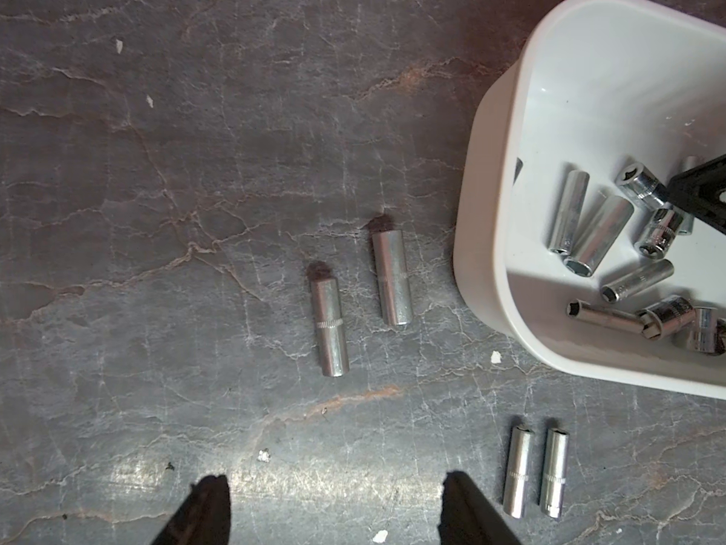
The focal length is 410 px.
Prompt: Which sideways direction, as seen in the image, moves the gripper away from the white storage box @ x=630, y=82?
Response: Left

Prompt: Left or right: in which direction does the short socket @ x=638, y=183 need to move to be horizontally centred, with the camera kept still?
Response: Left

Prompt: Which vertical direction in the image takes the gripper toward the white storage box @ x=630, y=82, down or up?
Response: Up

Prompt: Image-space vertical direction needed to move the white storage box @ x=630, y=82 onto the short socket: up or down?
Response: Down

